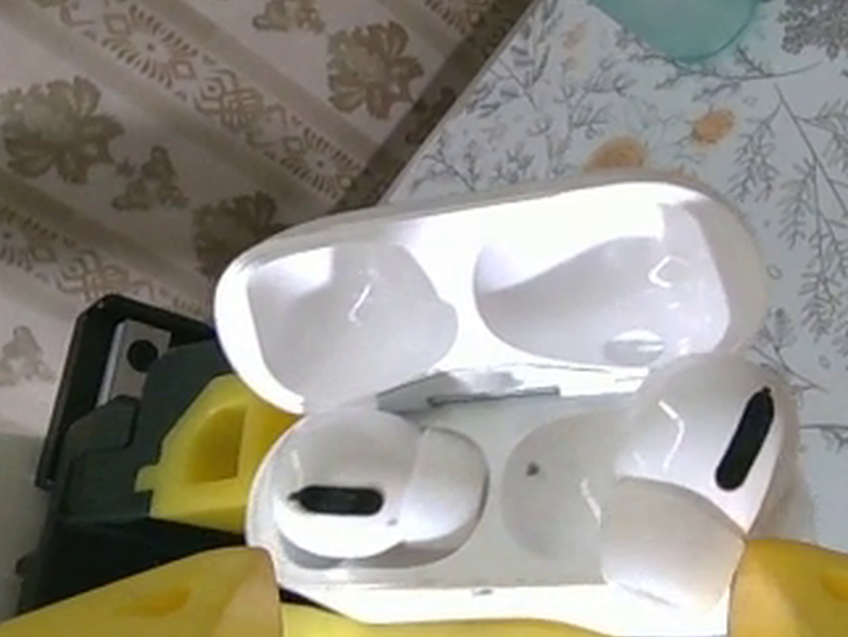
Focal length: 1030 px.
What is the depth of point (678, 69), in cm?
51.4
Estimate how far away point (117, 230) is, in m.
0.641
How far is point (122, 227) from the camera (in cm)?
64.2
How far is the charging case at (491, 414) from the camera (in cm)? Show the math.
Physical size: about 4.4 cm
Edges: (491, 196), (491, 617)
Size in the image = 617 - 196 = 421 px
Distance from the camera = focal length * physical size / size in the image = 1030 * 4.4 / 421 = 10.8 cm
